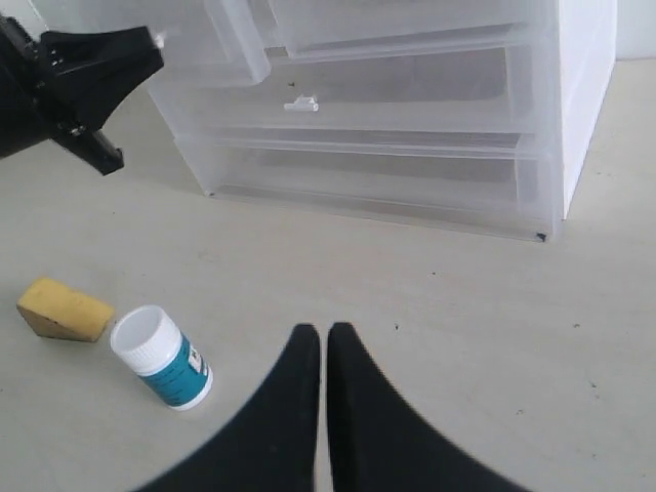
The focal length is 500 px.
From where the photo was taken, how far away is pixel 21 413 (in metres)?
0.396

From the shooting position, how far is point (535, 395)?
281 mm

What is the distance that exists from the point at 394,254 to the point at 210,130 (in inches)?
8.73

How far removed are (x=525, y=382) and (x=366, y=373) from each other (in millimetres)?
231

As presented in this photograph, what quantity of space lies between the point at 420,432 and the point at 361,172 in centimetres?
36.3

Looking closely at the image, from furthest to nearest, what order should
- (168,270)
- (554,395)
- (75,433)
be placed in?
1. (168,270)
2. (75,433)
3. (554,395)

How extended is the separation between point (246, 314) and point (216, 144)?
18.6 cm

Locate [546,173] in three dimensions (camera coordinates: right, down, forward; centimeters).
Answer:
(14.5, -3.4, 33.6)

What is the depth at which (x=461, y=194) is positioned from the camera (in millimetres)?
387

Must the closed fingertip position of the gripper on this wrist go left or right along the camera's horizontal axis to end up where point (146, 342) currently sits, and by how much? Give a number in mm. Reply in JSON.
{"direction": "left", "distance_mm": 107}

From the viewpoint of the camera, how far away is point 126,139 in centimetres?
75.6

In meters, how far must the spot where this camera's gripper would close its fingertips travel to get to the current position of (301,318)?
0.262

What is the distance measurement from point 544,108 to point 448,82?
0.060 meters

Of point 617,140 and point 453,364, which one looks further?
point 617,140

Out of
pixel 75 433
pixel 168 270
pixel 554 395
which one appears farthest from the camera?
pixel 168 270

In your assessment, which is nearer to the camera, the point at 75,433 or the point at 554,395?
the point at 554,395

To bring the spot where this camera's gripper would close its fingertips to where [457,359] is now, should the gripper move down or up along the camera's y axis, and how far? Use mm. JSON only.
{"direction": "down", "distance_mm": 50}

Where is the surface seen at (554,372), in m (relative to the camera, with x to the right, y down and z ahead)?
(0.128, 0.083, 0.287)

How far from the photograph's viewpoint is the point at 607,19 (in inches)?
16.59

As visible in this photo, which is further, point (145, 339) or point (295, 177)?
point (295, 177)

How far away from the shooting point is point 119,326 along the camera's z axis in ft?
1.051

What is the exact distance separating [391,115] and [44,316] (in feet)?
1.064

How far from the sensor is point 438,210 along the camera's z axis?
1.349 ft

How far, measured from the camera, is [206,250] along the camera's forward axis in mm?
480

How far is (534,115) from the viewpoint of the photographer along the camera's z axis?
0.312 meters

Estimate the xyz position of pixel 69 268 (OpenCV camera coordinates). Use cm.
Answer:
(-26.9, 4.5, 53.3)

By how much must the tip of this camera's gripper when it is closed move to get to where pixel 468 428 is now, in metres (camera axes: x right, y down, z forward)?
(0.078, 0.079, 0.158)
